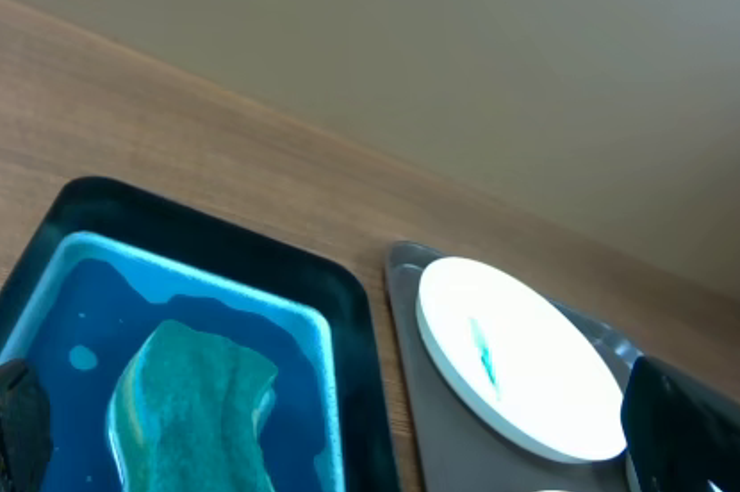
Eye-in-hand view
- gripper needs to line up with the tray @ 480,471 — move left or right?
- right
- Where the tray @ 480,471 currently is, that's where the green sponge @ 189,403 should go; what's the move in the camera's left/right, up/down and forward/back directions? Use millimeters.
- right: 148 mm, down: 78 mm, forward: 97 mm
